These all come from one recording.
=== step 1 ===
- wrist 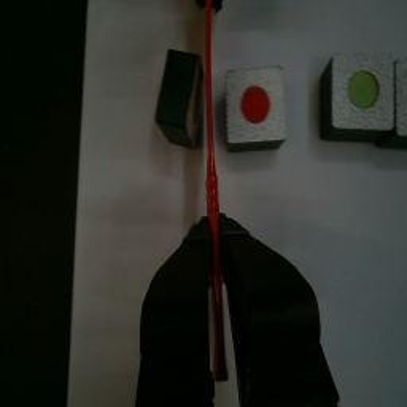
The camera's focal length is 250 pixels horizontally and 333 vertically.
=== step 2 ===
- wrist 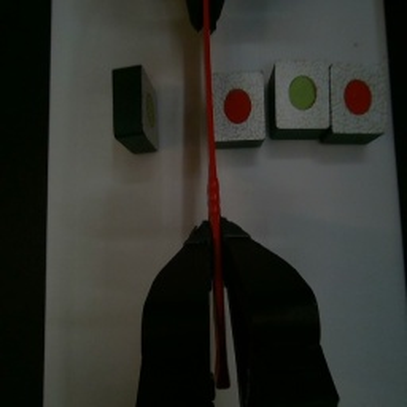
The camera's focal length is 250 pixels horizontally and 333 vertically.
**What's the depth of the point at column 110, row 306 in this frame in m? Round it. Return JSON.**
{"estimate_m": 0.16}

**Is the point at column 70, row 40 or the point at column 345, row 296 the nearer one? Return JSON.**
{"estimate": "point at column 345, row 296"}

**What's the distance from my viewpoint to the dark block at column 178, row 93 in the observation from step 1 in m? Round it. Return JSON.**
{"estimate_m": 0.12}

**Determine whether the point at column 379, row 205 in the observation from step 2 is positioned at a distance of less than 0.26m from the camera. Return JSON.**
{"estimate": true}

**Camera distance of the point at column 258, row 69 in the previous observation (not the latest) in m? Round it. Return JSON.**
{"estimate_m": 0.13}

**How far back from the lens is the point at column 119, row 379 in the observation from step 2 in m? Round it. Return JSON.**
{"estimate_m": 0.16}

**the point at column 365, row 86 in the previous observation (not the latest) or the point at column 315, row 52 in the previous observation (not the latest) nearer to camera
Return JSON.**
{"estimate": "point at column 365, row 86 in the previous observation (not the latest)"}

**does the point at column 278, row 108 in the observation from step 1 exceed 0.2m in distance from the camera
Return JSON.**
{"estimate": false}

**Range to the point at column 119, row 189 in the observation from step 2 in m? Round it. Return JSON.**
{"estimate_m": 0.17}

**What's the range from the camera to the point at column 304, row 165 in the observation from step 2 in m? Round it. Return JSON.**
{"estimate_m": 0.16}

